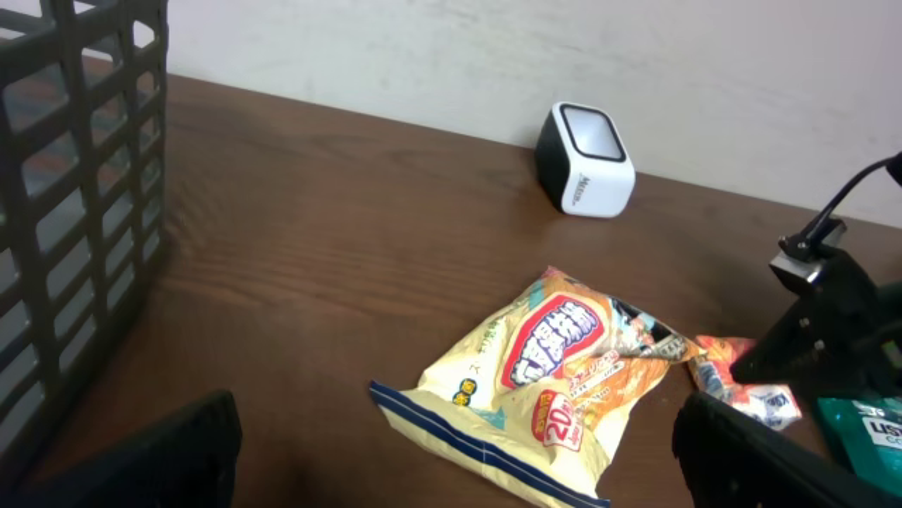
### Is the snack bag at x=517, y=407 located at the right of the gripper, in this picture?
yes

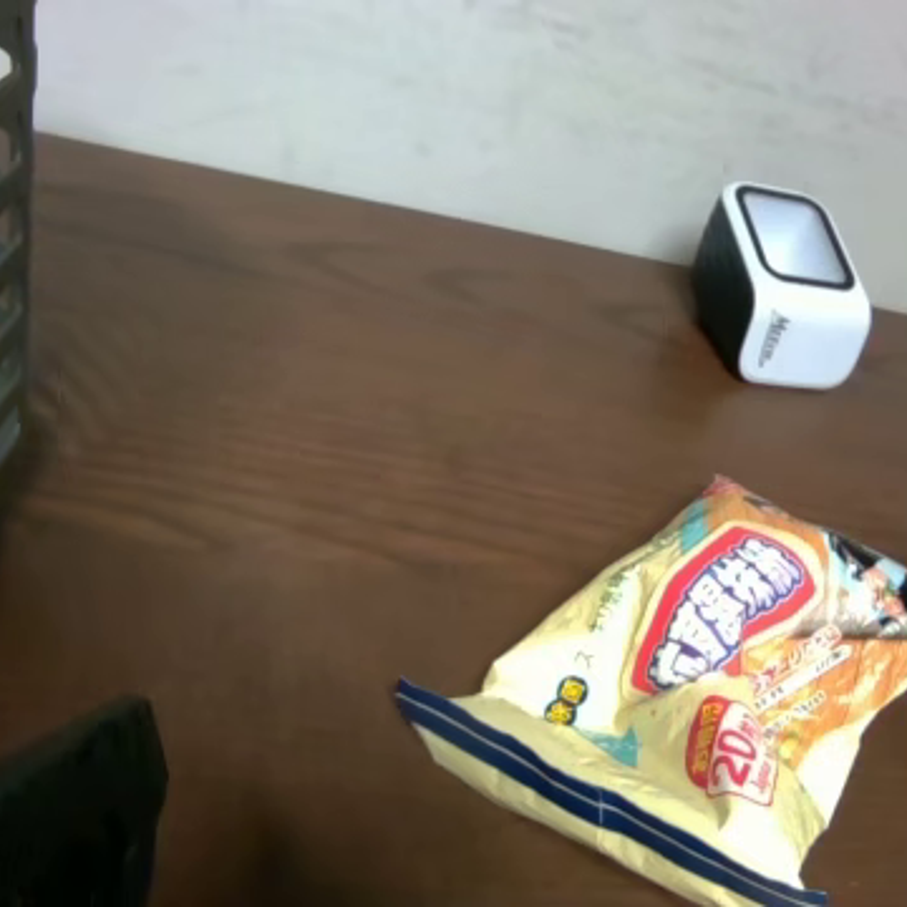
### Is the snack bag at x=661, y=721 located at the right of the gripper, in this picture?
yes

